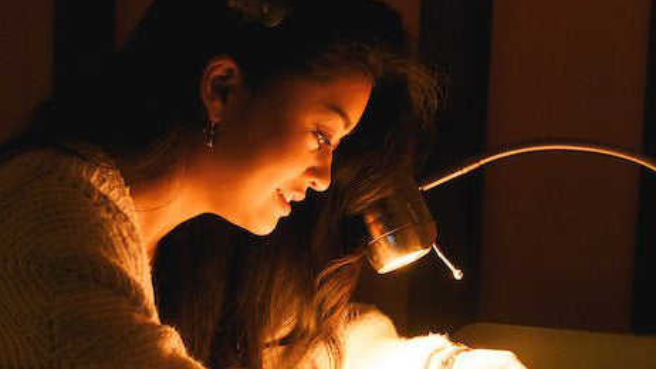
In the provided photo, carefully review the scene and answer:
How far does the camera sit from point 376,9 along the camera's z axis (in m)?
1.43

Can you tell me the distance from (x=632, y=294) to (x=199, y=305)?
938 millimetres

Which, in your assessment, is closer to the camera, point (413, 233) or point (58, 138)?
point (58, 138)

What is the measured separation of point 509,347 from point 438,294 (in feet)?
1.36

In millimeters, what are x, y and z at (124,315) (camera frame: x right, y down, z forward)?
(-191, 123, 967)

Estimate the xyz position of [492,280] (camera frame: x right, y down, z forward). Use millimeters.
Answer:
(334, 197, 2163)

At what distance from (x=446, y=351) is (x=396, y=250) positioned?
7.6 inches

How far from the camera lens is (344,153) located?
163cm

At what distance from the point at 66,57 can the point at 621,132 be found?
3.91 feet

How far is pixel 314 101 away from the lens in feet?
4.31

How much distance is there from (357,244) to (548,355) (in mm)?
367

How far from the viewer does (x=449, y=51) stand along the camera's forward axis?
83.5 inches

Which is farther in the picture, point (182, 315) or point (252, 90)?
point (182, 315)

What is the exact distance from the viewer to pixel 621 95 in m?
2.10

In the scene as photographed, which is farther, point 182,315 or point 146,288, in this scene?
point 182,315

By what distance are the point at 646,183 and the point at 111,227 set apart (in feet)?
4.34

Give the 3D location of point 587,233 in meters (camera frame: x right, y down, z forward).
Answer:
(0.51, 0.10, 2.12)

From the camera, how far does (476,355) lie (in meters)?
1.51

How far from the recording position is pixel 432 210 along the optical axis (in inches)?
84.3

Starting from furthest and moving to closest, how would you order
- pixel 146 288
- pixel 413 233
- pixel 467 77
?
pixel 467 77, pixel 413 233, pixel 146 288

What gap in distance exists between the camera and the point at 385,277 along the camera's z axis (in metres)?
2.21

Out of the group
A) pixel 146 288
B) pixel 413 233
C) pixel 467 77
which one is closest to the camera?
pixel 146 288

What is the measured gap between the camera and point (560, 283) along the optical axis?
2130 millimetres
